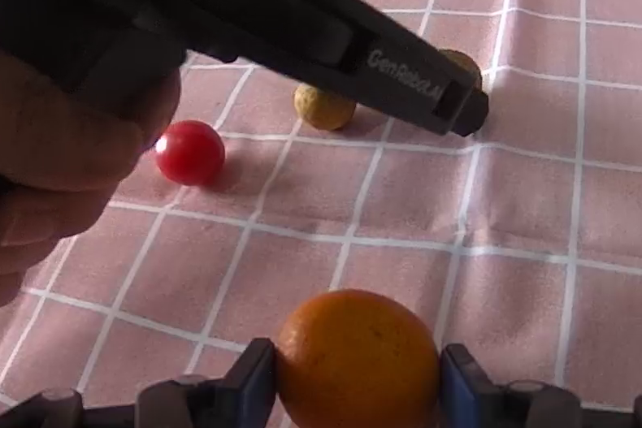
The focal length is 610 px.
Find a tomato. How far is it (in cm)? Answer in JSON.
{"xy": [190, 151], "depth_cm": 23.4}
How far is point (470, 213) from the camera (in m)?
0.209
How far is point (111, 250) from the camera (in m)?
0.234
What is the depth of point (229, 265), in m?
0.219
